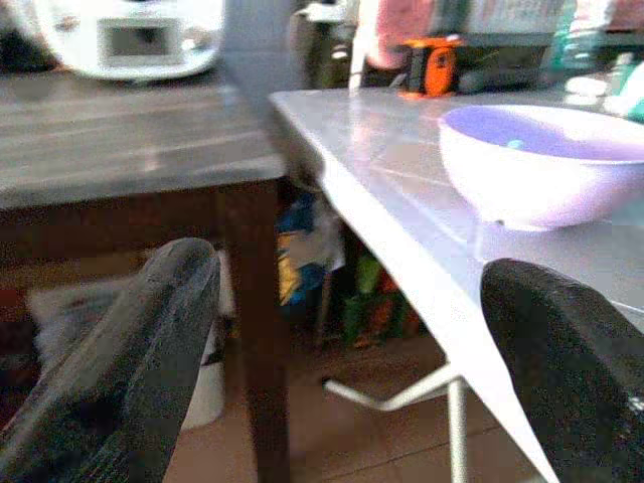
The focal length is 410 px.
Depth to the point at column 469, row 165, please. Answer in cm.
27.2 centimeters
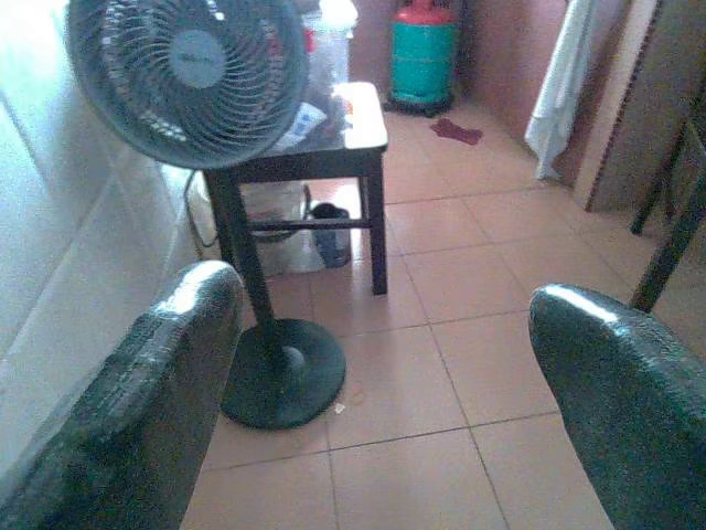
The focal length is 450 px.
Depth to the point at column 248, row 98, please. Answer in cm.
52.1 centimeters
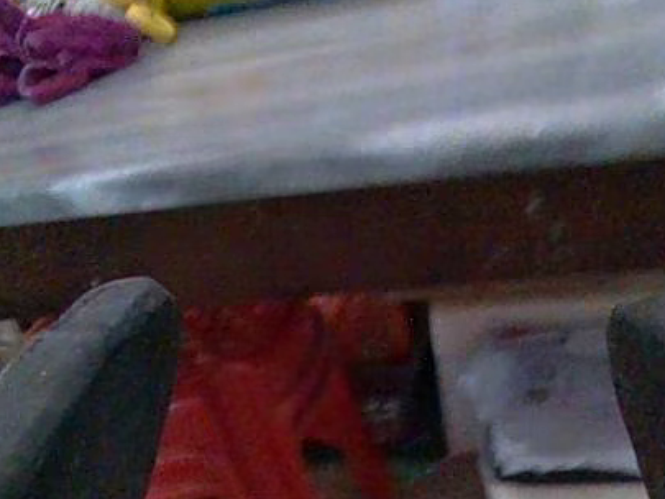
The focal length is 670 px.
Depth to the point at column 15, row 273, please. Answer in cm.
36.8 centimeters
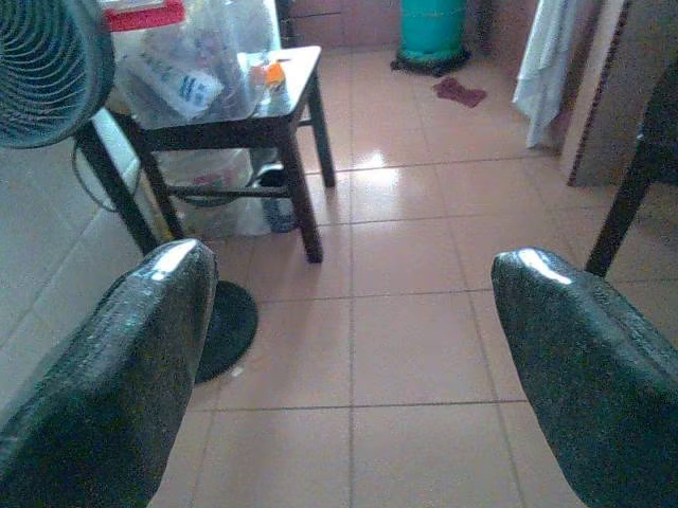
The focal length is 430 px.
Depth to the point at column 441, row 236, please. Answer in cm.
113.5 centimeters
